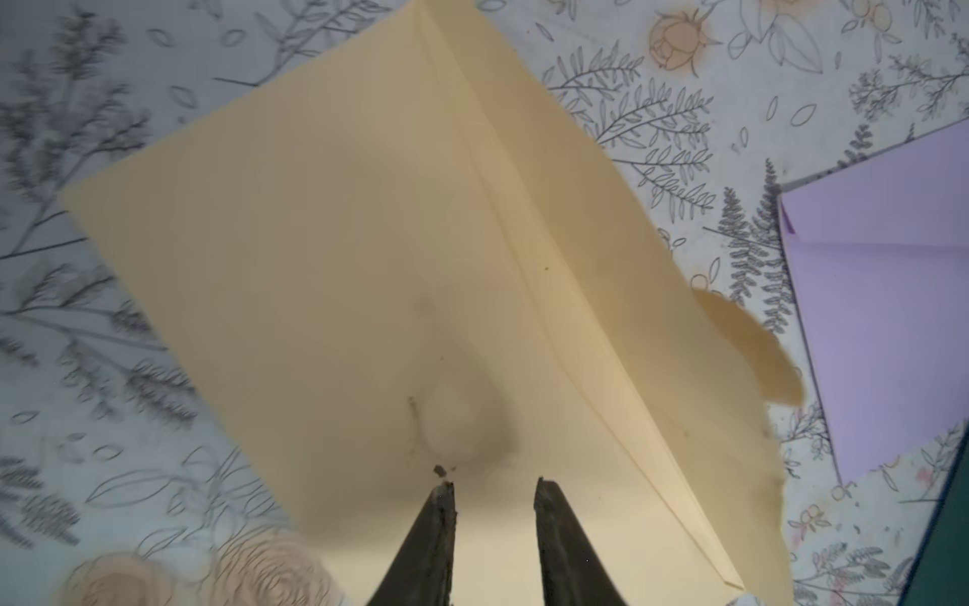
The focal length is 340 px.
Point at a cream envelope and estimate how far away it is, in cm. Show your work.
Pixel: (367, 235)
Endpoints: (279, 502), (657, 234)
Apparent size = √((657 - 279)² + (502 - 234)²) = 463 px
Actual size ≈ 14.5 cm
Distance from the camera = focal length × actual size / apparent size = 340 × 14.5 / 463 = 10.6 cm
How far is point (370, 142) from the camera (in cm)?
10.2
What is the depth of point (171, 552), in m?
0.10
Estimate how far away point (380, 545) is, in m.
0.11
